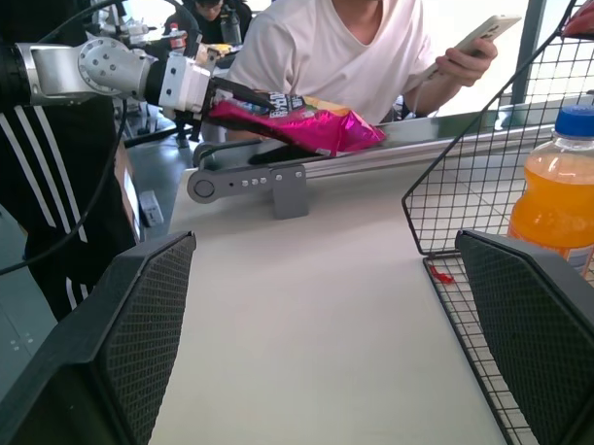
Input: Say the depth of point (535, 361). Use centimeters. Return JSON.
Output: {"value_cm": 7}
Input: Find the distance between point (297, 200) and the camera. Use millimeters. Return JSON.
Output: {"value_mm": 475}
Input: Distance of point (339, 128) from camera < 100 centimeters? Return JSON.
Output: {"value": true}
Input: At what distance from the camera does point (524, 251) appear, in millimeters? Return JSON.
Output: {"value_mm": 76}
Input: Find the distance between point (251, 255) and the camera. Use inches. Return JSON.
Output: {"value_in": 17}
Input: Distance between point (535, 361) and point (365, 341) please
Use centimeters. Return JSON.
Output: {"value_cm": 25}
